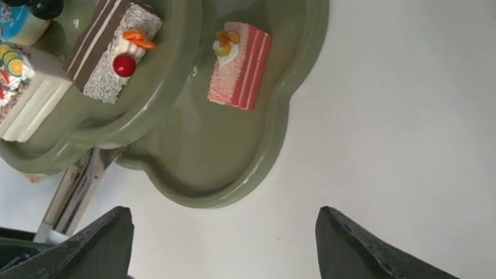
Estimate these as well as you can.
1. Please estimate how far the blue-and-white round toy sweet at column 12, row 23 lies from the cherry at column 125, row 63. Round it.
5 in
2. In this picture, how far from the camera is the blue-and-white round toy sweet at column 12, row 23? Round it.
12 in
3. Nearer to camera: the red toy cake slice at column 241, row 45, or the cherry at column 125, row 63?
The cherry
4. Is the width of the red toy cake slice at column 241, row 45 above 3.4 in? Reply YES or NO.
NO
